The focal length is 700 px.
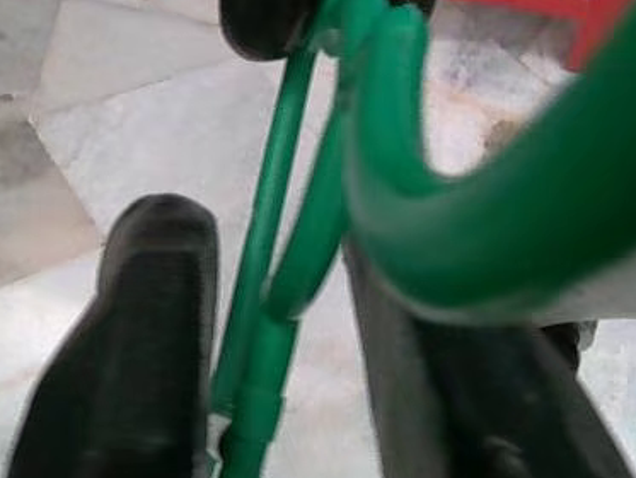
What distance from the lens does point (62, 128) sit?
0.956 metres

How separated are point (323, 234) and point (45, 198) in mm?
914

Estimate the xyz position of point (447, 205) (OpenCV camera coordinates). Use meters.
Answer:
(0.011, -0.003, 0.063)

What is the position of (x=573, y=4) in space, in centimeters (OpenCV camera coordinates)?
(32.7, -30.3, 90.6)

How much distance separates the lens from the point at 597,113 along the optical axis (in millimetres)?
57

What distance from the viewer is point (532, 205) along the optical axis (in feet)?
0.193

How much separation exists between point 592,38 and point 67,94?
74.0cm

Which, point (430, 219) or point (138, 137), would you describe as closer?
point (430, 219)

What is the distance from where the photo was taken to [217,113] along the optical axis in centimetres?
97.4

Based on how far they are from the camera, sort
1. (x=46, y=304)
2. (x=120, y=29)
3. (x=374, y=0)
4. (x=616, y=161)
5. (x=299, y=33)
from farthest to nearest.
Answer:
(x=120, y=29) > (x=46, y=304) > (x=299, y=33) > (x=374, y=0) > (x=616, y=161)

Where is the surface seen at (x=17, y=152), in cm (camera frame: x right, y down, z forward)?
(-42.8, -12.1, 93.9)

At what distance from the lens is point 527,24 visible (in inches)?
41.10

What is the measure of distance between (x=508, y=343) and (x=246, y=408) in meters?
0.031

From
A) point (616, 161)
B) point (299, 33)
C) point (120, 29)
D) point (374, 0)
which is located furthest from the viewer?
point (120, 29)

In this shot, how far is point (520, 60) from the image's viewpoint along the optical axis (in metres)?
1.020

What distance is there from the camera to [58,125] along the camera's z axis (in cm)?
95.8

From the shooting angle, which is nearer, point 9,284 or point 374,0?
point 374,0

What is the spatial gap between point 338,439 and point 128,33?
0.661 m

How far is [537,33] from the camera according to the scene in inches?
40.84

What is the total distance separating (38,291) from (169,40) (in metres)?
0.424

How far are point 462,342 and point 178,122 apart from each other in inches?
36.82

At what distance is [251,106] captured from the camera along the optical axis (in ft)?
3.213

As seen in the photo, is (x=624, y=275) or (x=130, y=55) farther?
(x=130, y=55)
